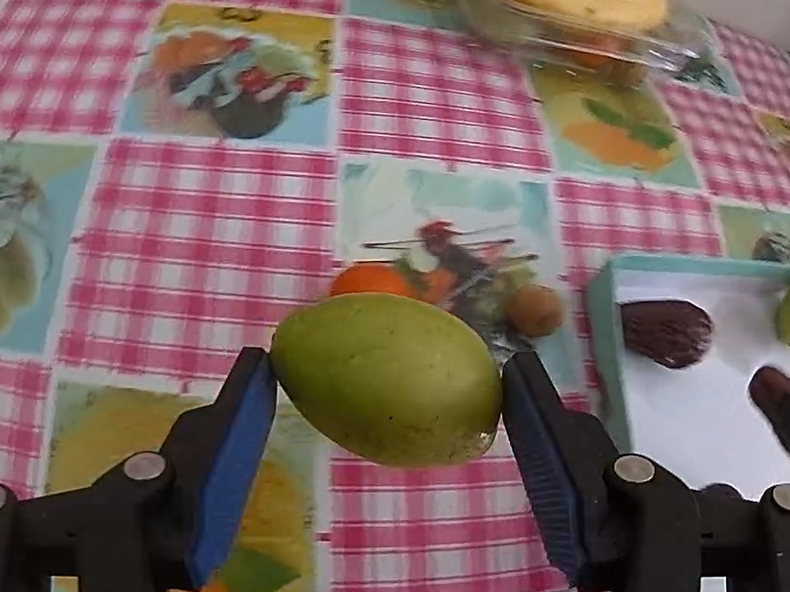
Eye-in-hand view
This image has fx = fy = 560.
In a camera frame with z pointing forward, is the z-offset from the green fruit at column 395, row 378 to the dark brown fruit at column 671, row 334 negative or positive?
Positive
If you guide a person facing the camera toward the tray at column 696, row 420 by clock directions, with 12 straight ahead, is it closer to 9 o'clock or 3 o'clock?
9 o'clock
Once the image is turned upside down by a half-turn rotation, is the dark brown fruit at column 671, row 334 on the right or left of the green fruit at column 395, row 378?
Left
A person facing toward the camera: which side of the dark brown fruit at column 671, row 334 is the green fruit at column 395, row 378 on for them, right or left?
Right
